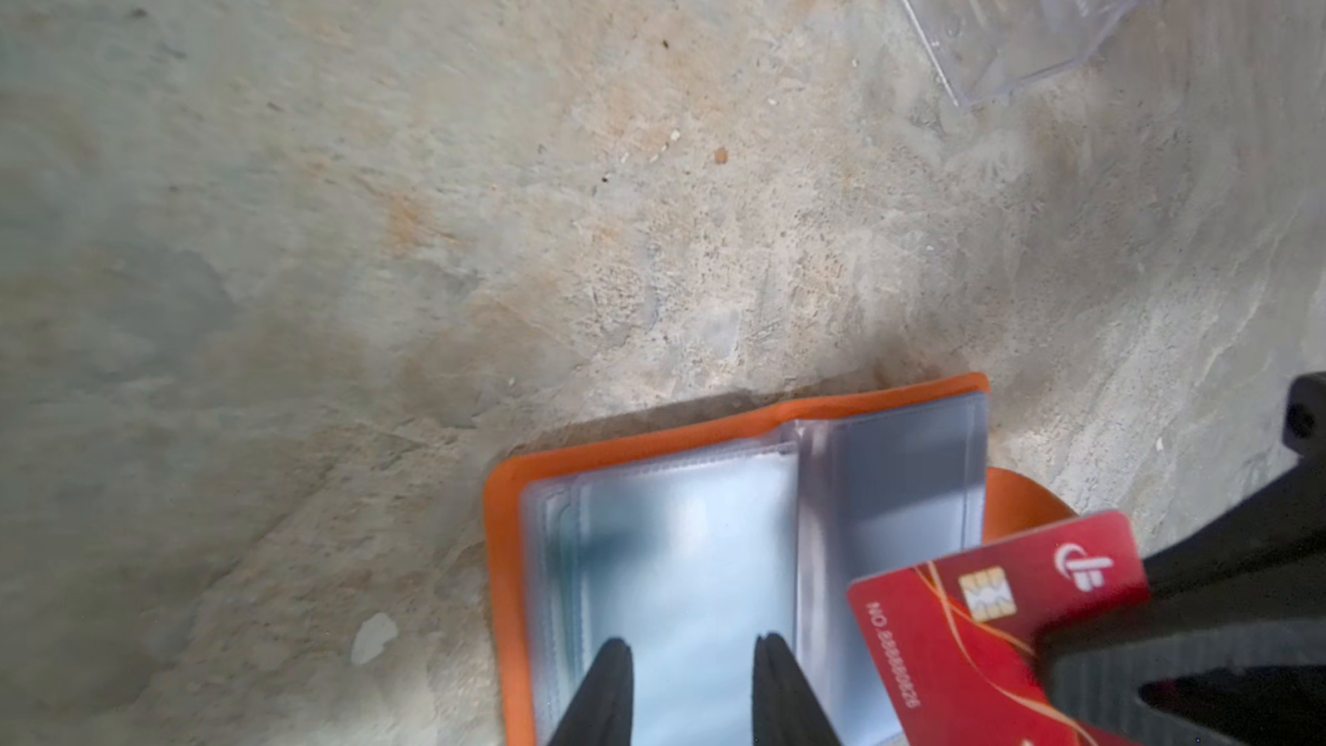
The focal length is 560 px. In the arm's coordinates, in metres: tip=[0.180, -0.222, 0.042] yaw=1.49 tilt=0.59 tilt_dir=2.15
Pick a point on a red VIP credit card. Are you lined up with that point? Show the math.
Red VIP credit card: at (954, 616)
Spot straight below the gripper: (627, 592)
Offset right in the picture ≈ 0.062 m
Offset up in the picture ≈ -0.005 m
Picture right, in the arm's axes = (cos(yaw), sin(yaw)) = (cos(1.49), sin(1.49)) = (0.081, 0.997)
Picture up, in the arm's axes = (-sin(yaw), cos(yaw)) = (-0.997, 0.081)
Move = offset right * picture right + offset up * picture up = 0.062 * (0.081, 0.997) + (-0.005) * (-0.997, 0.081) = (0.010, 0.061) m
Target = tip + move = (0.180, -0.222) + (0.010, 0.061) = (0.190, -0.161) m
Length of the move = sqrt(0.010^2 + 0.061^2) = 0.062 m
Lined up (within 0.02 m)? 0.062 >= 0.02, so no
